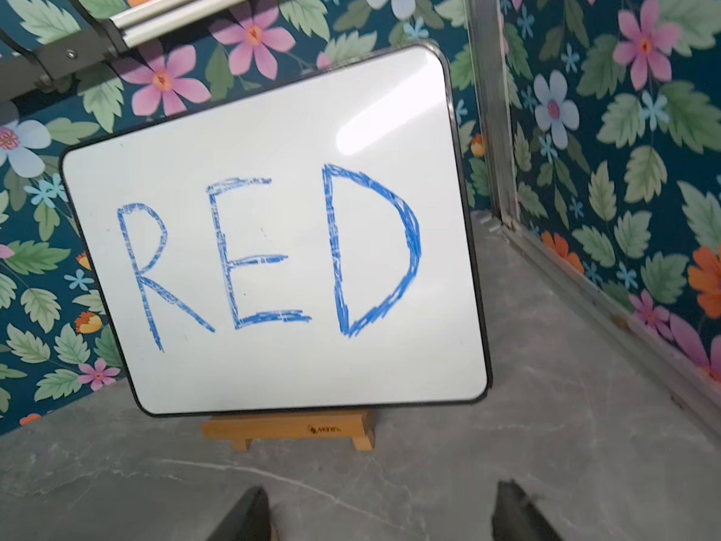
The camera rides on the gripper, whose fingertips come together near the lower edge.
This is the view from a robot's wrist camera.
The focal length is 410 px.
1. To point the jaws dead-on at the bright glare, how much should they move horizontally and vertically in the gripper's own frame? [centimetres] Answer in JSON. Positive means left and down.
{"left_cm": -3.7, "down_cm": -6.0}
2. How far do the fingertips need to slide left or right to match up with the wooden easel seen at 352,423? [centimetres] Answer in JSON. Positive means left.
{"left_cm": 1.7}
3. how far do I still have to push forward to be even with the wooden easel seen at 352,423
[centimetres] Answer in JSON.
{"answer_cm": 23.2}
